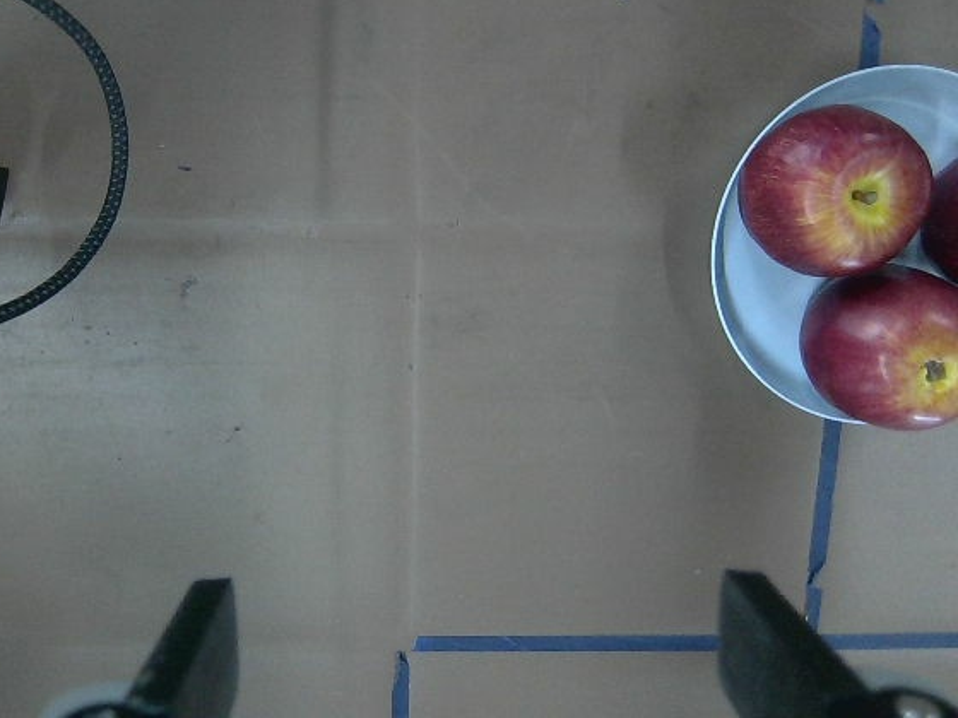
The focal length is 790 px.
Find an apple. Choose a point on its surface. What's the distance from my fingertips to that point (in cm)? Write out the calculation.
Where the fingertips would meet: at (474, 599), depth ≈ 16.0 cm
Apple: at (833, 192), depth ≈ 34.4 cm
Forward = object depth − fingertip depth = 34.4 − 16.0 = 18.4 cm
Right of the fingertips ≈ 16.9 cm
Down from the fingertips ≈ -10.8 cm
Distance = √(forward² + right² + down²) = √(18.4² + 16.9² + (-10.8)²) = 27.2 cm
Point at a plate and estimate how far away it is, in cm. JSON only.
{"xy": [762, 298], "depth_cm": 41.3}
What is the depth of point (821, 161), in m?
0.34
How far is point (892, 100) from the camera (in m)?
0.40
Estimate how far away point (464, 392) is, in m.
0.43
